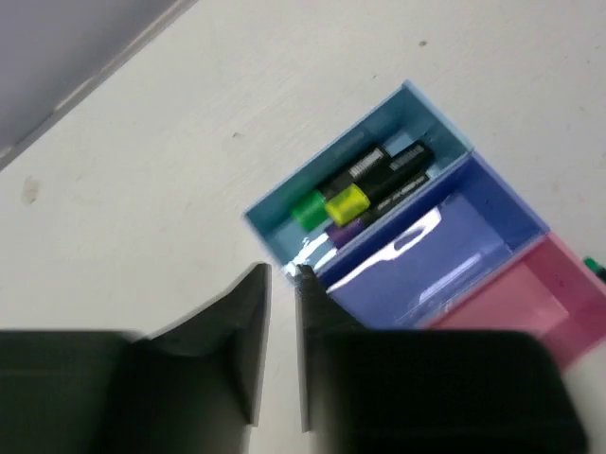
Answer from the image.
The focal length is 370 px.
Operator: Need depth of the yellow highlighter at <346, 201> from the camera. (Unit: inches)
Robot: 12.6 inches from the camera.
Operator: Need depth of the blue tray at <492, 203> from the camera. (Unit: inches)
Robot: 11.2 inches from the camera.
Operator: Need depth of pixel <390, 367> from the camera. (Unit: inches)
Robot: 1.3 inches from the camera.
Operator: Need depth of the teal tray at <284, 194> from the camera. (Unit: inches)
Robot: 12.2 inches from the camera.
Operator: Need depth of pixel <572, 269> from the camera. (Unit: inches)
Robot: 9.7 inches from the camera.
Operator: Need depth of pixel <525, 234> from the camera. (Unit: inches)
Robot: 10.7 inches from the camera.
